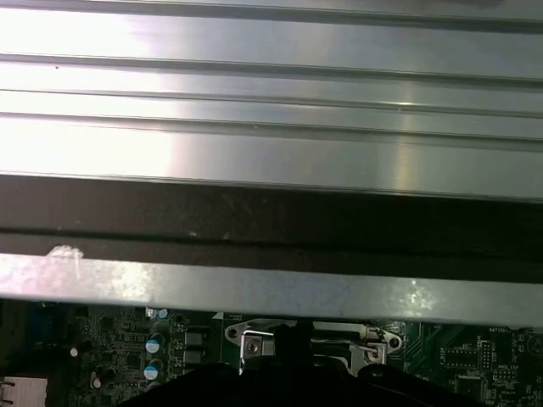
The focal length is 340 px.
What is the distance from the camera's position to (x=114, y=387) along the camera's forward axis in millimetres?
198

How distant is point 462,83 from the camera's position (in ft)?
0.717

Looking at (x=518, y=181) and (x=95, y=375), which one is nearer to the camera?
(x=95, y=375)

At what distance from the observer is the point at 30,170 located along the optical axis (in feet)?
0.722

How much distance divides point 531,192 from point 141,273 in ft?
0.852

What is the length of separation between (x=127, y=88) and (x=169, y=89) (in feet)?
0.092

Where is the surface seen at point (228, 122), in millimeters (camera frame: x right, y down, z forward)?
(-28, -57, 224)

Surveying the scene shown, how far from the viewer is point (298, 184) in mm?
229

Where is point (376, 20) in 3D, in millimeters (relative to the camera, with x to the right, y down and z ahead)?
(70, -124, 219)

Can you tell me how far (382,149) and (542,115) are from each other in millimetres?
106

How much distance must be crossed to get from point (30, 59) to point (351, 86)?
214 millimetres

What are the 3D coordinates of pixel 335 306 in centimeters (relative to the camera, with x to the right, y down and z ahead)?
(1.0, 1.5, 5.0)

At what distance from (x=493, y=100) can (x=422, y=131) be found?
50mm

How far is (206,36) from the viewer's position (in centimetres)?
22.0

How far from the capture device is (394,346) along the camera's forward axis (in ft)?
0.647

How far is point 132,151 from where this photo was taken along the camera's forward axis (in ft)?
0.746

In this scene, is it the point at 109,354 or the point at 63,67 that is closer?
the point at 109,354

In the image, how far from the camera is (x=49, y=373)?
17.5 cm

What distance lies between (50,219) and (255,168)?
0.595 ft

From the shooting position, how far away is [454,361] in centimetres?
19.7
